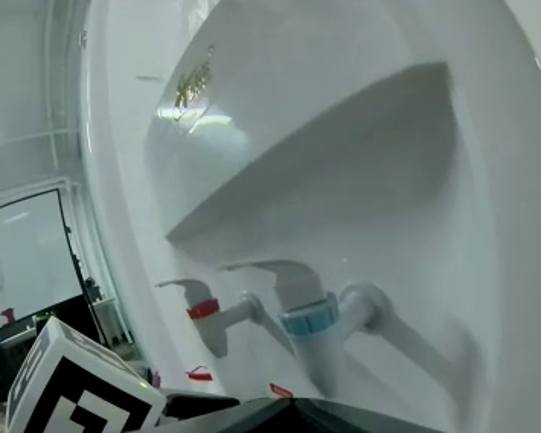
<question>Roughly how far is point (425, 255) from point (387, 360) in the actual scene?</question>
<answer>0.067 meters</answer>
<question>What's nearer the camera in this picture, point (343, 421) or point (425, 255)?</question>
<answer>point (343, 421)</answer>
<question>Find the distance between point (407, 171) and point (343, 421).</question>
<answer>0.101 meters</answer>
<question>How far does point (264, 418) sit from point (474, 360)?</question>
<answer>0.097 meters</answer>
<question>Estimate the distance between the camera and point (407, 171).</question>
<answer>0.087 meters</answer>
<question>Need to know the nearer one: point (387, 360) or point (264, 418).</question>
<answer>point (264, 418)</answer>
<question>is point (332, 87) closer than 0.1 meters to the camera</question>
<answer>yes</answer>
<question>Estimate how far from the lens point (474, 360) is.</question>
<answer>0.065 meters</answer>
